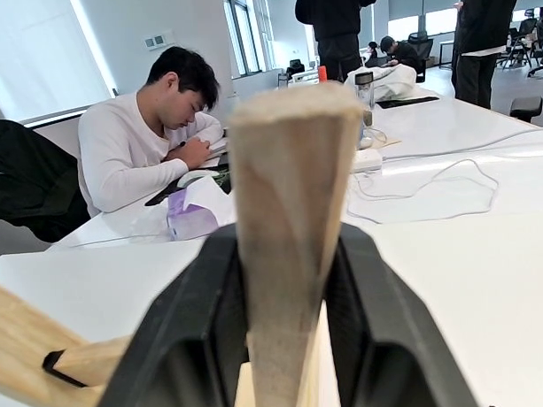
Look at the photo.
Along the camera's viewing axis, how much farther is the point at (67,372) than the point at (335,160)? About 89 millimetres
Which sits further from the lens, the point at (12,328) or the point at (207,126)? The point at (207,126)
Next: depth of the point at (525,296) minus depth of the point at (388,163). About -377 millimetres
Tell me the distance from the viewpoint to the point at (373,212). About 453 millimetres
